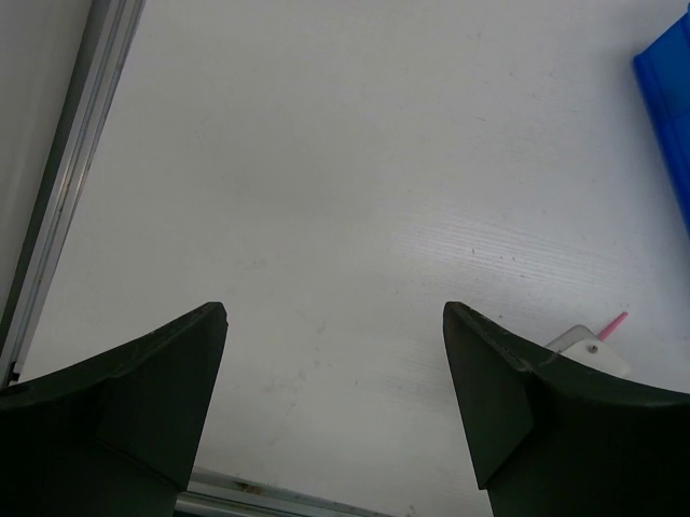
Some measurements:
* **point (121, 200) distance from viewpoint:** 44.0 cm
* **point (385, 199)-point (83, 469) closer to camera:** Point (83, 469)
* **point (585, 271) range from camera:** 44.2 cm
* **estimated depth of point (100, 40):** 47.1 cm
* **point (664, 86) camera distance:** 43.9 cm
* **point (274, 232) z-depth:** 43.9 cm
* **3D dist point (274, 232) to point (385, 199):** 12.1 cm
